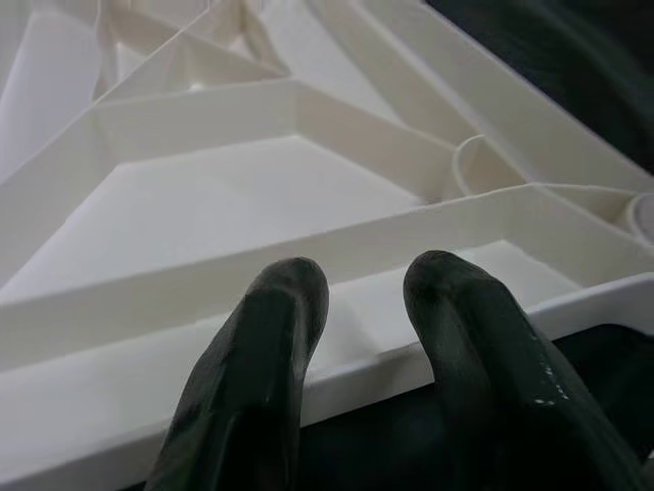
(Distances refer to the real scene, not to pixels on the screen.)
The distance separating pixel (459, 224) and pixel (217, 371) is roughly 129 mm.
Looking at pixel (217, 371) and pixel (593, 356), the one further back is pixel (593, 356).
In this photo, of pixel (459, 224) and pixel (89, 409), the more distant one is pixel (459, 224).
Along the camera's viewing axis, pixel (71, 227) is 161 mm out.
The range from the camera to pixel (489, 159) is 202 mm.
